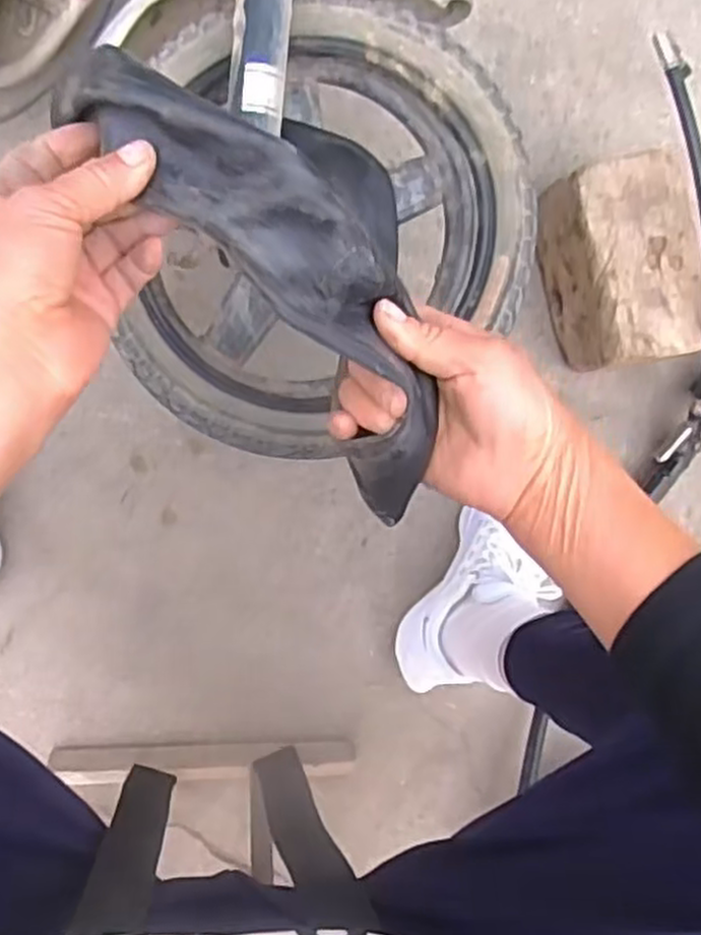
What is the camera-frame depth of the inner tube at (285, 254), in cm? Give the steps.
Edge pixels: (83, 55), (427, 470)
Real span across the line of sight ~ 25.0 cm
Span in the image = sqrt((427 - 83)**2 + (470 - 55)**2) = 539 px
Focal length ~ 770 px
Depth = focal length * real span / span in the image = 770 * 25.0 / 539 = 35.7 cm
